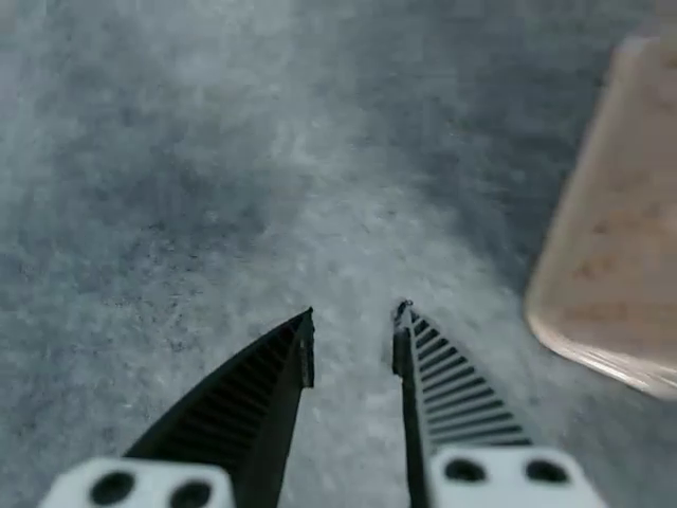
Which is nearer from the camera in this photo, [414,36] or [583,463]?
[583,463]

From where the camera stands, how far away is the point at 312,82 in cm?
20.7

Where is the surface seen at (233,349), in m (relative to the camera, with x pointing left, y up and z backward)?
(0.043, -0.039, -0.195)

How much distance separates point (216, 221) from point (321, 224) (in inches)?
1.75

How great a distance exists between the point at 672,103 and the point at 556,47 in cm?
5.3

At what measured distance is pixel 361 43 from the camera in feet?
0.683

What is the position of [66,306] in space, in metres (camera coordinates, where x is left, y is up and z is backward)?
(0.113, -0.022, -0.200)

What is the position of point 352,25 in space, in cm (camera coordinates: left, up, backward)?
(-0.7, 10.0, -20.9)

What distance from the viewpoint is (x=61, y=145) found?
0.209 m

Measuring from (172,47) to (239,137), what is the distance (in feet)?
0.169

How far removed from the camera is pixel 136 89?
0.210m

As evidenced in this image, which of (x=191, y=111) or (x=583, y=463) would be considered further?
(x=191, y=111)

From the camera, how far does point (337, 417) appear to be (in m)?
0.190

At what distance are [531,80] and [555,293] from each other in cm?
9.0

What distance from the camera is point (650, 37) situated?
8.00 inches

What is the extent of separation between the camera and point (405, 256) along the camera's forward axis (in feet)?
0.645

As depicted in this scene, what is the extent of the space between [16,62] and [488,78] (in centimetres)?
20.9

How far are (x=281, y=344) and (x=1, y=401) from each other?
15.2 centimetres

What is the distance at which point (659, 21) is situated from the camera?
0.204m

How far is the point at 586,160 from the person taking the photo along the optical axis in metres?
0.198
